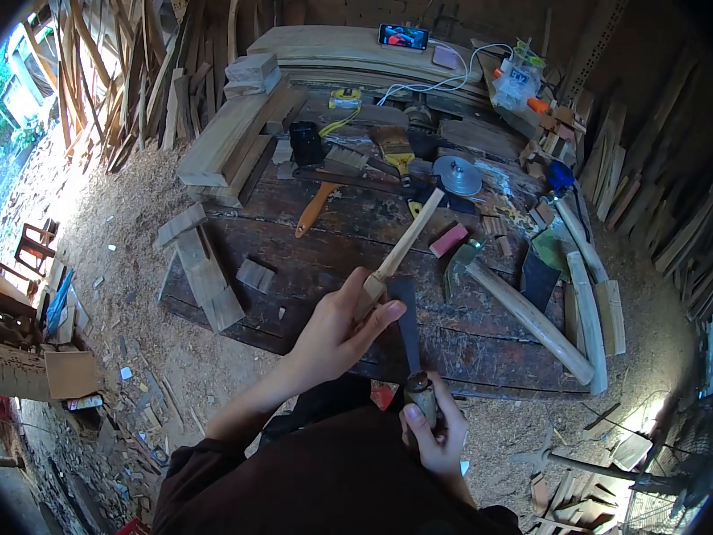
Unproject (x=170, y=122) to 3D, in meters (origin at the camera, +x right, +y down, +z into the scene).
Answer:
(-1.355, -1.066, 1.433)

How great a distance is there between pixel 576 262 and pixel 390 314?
389 millimetres

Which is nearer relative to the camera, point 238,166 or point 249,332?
point 249,332

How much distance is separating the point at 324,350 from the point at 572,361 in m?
0.37

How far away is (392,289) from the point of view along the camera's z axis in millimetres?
243

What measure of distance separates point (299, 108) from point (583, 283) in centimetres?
65.8

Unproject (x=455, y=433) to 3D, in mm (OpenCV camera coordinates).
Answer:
(106, 175, 237)

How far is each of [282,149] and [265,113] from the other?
0.09 meters

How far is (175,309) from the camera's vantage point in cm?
35.3

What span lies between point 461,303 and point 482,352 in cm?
8.2

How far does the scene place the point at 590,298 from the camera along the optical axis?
34.1cm

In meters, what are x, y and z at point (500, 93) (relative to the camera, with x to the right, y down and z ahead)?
(0.384, -0.464, 0.544)

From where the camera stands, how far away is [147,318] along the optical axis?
1.15 m

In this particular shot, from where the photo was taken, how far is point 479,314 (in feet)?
1.24

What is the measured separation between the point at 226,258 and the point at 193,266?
0.194 ft

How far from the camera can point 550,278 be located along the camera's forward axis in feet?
1.28

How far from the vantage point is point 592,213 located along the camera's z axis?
1.54 metres

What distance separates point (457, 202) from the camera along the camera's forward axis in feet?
1.39

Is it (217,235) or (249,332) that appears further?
(217,235)

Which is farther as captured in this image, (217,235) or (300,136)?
(300,136)

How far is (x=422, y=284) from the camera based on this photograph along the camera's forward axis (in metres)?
0.39
